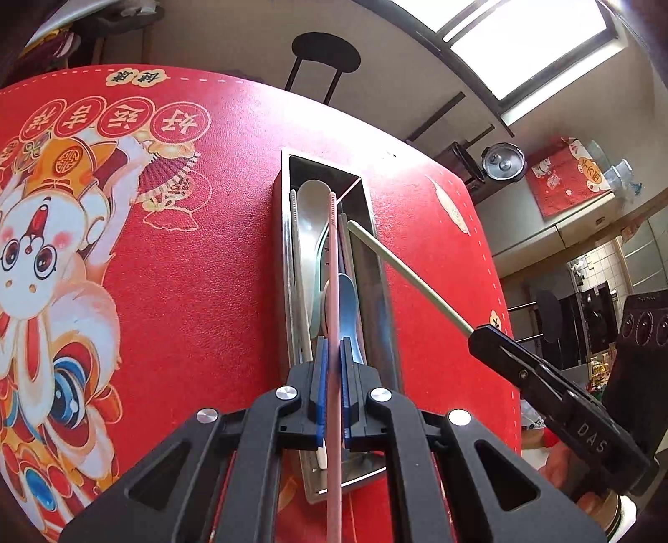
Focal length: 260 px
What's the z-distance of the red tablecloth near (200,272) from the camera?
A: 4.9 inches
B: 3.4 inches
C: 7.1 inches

C

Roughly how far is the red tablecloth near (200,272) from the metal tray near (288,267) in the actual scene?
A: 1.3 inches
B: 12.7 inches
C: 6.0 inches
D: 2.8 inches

D

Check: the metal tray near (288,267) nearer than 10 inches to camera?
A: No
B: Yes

B

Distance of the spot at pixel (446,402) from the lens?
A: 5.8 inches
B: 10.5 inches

B

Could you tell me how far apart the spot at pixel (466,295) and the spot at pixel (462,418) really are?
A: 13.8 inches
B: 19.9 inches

A

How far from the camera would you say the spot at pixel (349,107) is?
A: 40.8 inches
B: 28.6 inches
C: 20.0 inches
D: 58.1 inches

A

